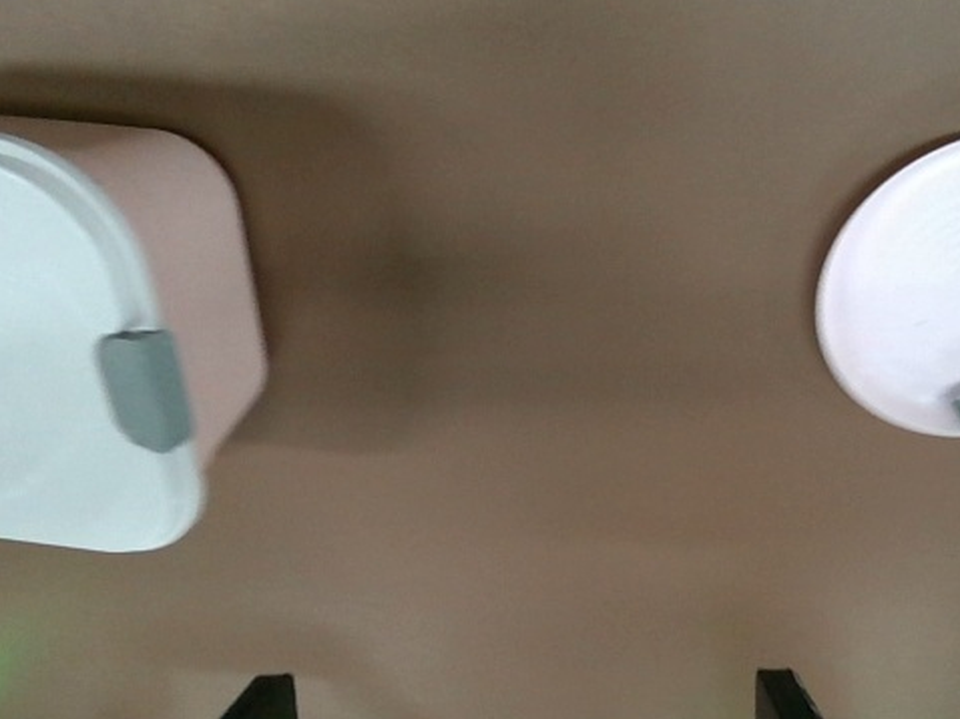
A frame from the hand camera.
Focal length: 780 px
Prompt: Is the breadth of the grey latch at column 139, row 360 smaller than 2 centimeters?
Response: Nope

